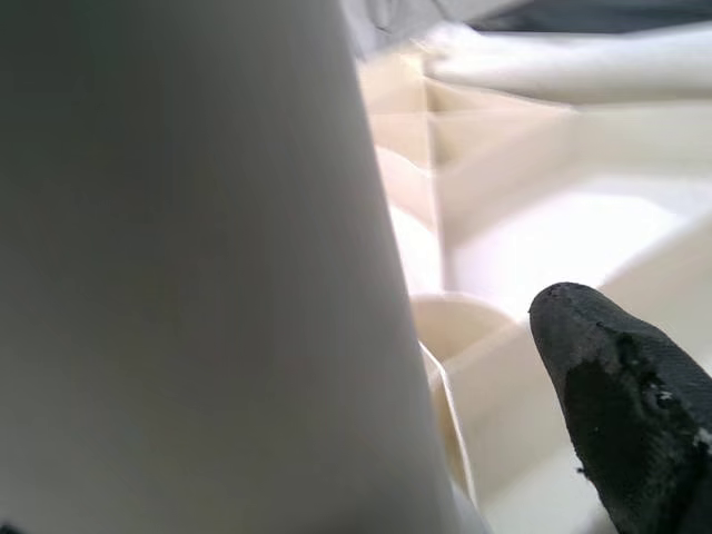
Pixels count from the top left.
Comparing the point at x=562, y=376 and the point at x=68, y=18, the more distant object is the point at x=562, y=376.
The camera sees the point at x=97, y=152 at a depth of 6.2 centimeters.
A straight line from the point at x=68, y=18 to the point at x=650, y=362 would be 9.0 centimeters long.
The estimated distance from the point at x=616, y=507 to the point at x=97, y=152 is 9.3 centimeters.
Relative to the camera, the point at x=616, y=507 sits at a depth of 7.0 centimeters.
The point at x=562, y=376 lies at a distance from the point at x=685, y=381 of about 2.0 centimeters.
